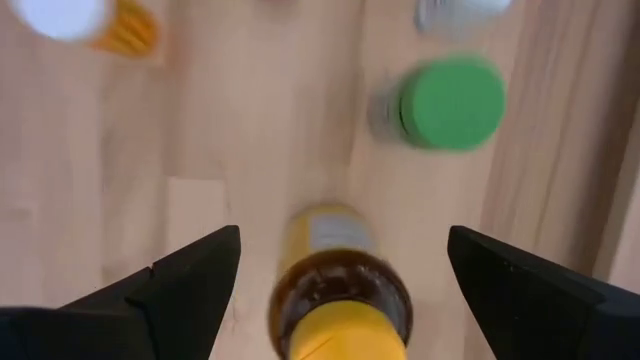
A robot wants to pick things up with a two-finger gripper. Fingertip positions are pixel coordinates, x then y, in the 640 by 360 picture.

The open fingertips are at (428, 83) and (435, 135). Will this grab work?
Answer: No

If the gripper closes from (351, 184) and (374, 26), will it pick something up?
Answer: No

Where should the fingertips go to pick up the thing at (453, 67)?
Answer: [[427, 49], [436, 167]]

